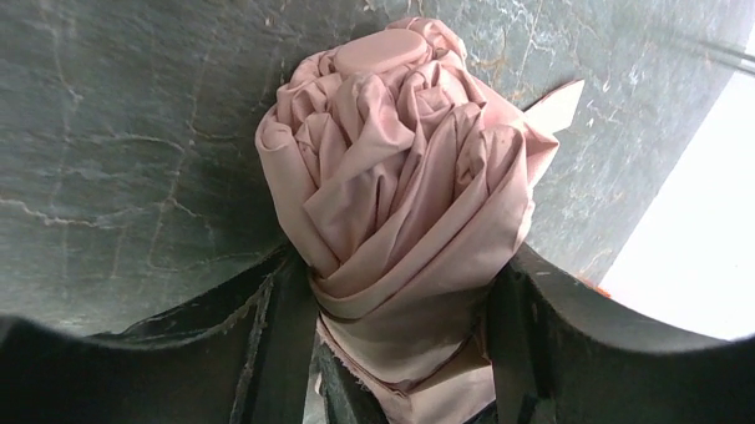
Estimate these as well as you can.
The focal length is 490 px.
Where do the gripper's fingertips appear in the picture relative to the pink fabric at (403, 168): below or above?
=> Below.
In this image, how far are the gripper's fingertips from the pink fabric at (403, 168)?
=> 2.0 in.
